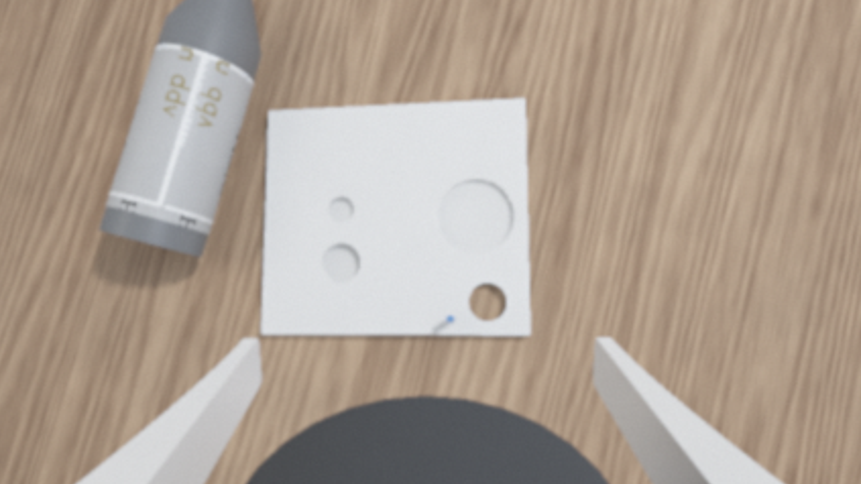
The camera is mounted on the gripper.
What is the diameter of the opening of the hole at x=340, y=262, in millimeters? 25
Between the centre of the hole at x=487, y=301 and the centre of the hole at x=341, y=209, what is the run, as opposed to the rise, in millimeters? 109
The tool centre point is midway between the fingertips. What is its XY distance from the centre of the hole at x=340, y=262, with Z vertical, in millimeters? 93
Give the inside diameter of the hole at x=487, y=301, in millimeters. 24
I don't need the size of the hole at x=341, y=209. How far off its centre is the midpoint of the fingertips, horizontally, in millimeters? 116
